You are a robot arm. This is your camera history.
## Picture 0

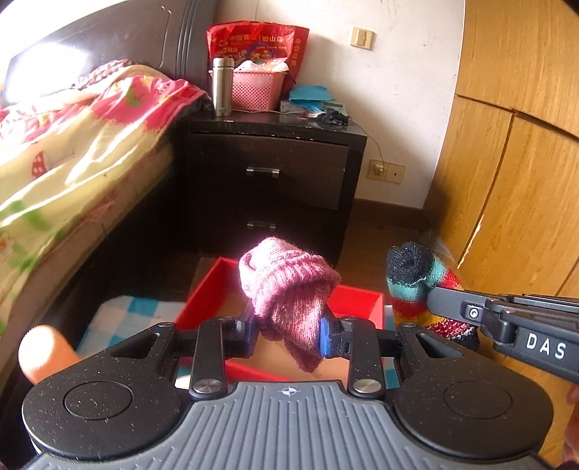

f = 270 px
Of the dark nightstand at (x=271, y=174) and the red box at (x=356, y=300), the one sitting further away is the dark nightstand.
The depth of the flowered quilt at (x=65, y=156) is 0.467 m.
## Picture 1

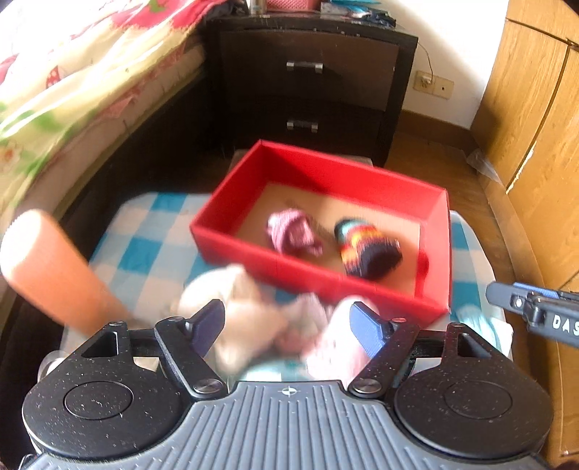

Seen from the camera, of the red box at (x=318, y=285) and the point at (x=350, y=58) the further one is the point at (x=350, y=58).
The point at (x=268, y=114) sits 0.716 m from the camera.
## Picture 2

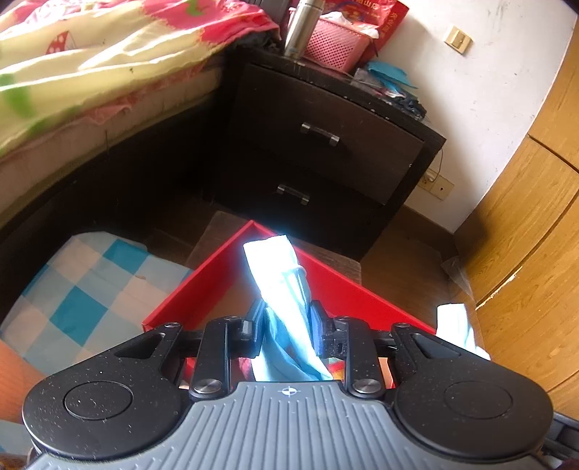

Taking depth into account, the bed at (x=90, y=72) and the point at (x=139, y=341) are 0.362 m apart.
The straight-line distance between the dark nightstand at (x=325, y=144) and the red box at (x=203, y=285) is 0.463 m.
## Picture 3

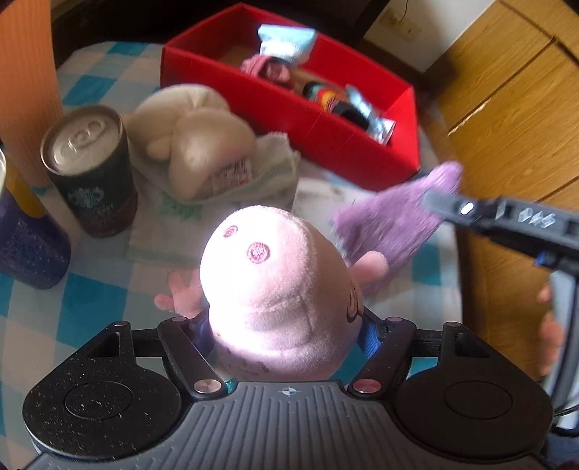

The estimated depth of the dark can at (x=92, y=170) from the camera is 0.109 m.
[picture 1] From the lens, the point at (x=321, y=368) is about 0.194 m away.
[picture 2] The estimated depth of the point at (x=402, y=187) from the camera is 0.612 m.
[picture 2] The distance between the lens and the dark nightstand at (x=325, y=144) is 0.596 m.
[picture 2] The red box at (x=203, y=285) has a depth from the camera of 0.268 m.
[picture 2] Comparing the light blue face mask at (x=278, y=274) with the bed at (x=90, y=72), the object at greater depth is the bed.
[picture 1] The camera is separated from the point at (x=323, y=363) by 0.196 m.
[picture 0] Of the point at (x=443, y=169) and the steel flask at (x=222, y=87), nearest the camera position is the steel flask at (x=222, y=87).
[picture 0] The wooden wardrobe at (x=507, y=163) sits 0.582 m from the camera.
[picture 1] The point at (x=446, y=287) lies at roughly 0.237 m from the camera.
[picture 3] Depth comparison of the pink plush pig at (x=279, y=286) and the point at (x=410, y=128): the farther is the point at (x=410, y=128).
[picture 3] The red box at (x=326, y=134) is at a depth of 0.239 m.
